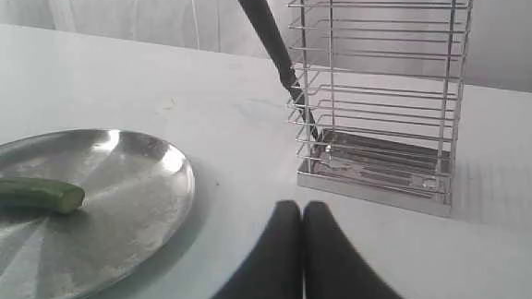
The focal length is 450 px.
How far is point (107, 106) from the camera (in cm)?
61.7
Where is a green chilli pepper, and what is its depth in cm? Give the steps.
Location: (38, 195)
Edges: (40, 209), (43, 178)
Span in pixels = √((43 - 40)² + (209 - 178)²) = 31 px
Actual span ≈ 2.9 cm
Depth = focal length × actual span / span in pixels = 450 × 2.9 / 31 = 42.1 cm
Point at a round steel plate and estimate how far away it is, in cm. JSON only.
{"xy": [139, 209], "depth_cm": 41.8}
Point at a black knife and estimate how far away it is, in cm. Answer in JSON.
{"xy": [272, 37], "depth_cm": 40.1}
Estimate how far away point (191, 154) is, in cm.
51.2
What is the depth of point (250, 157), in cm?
51.3
